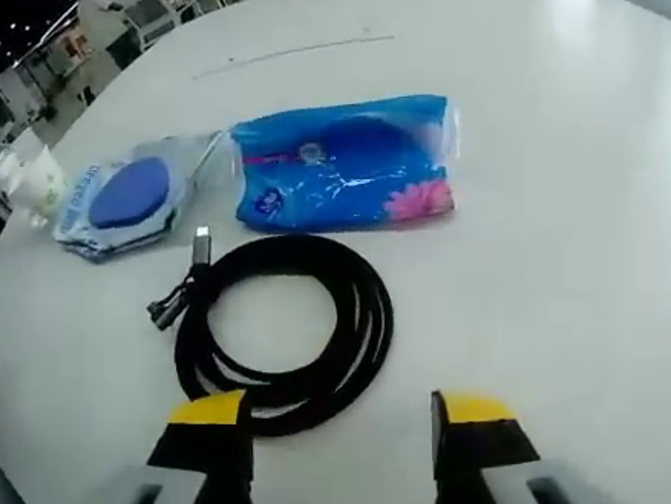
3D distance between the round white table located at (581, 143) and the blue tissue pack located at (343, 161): 18 centimetres
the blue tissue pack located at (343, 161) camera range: 19 centimetres
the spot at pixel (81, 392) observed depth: 16 centimetres
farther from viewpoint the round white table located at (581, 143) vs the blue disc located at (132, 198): the blue disc
